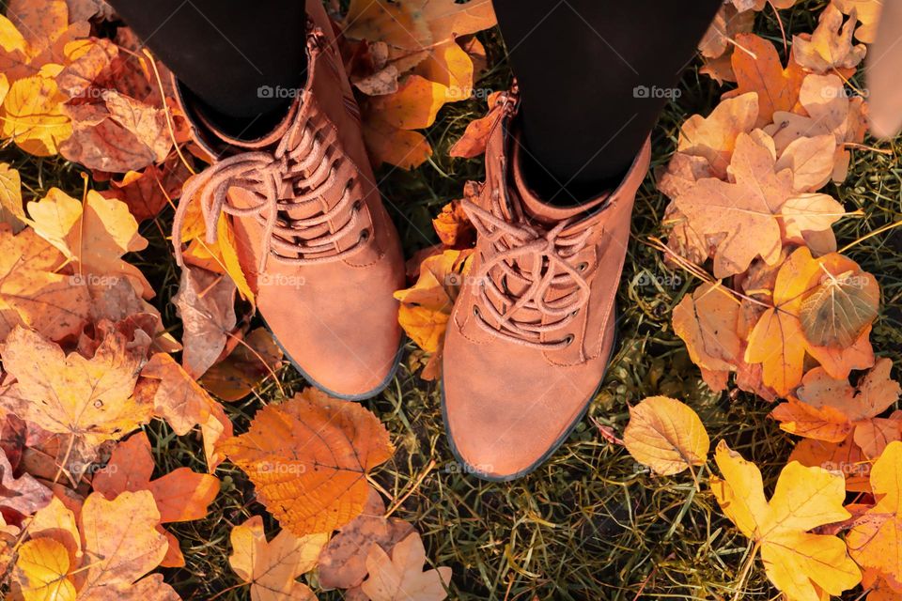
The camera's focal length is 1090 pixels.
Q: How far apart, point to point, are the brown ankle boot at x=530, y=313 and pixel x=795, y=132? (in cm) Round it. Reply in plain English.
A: About 21 cm.
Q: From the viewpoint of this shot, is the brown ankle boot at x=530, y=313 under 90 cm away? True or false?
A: True
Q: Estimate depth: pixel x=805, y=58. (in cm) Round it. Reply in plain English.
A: Approximately 69 cm.
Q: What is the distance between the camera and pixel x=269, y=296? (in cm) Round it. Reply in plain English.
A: 66 cm.
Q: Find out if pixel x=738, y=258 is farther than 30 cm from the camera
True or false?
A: True
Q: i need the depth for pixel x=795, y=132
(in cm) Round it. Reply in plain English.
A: Somewhere near 67 cm.
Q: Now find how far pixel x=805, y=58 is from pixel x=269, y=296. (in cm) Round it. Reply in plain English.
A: Best guess: 37 cm.
